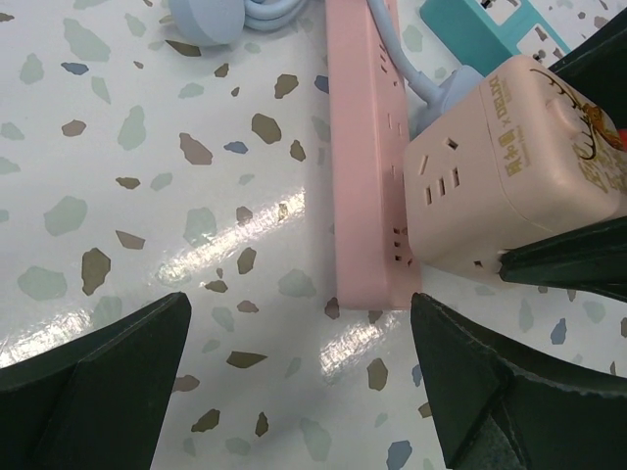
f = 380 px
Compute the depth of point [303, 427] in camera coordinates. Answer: around 18.3 cm
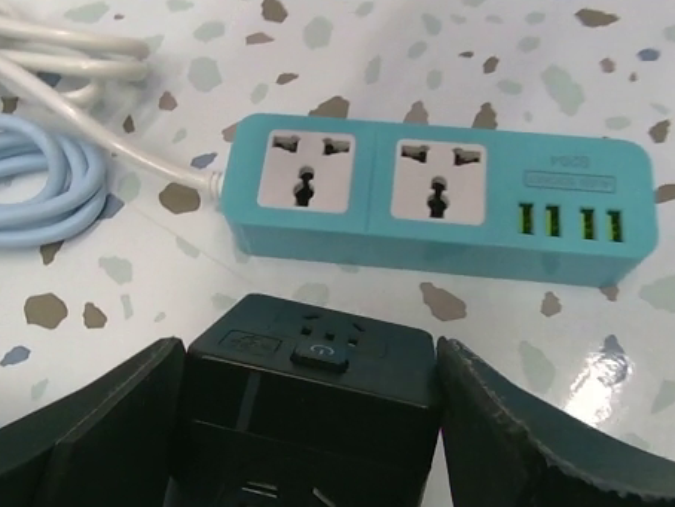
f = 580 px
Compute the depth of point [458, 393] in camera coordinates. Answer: around 11.7 cm
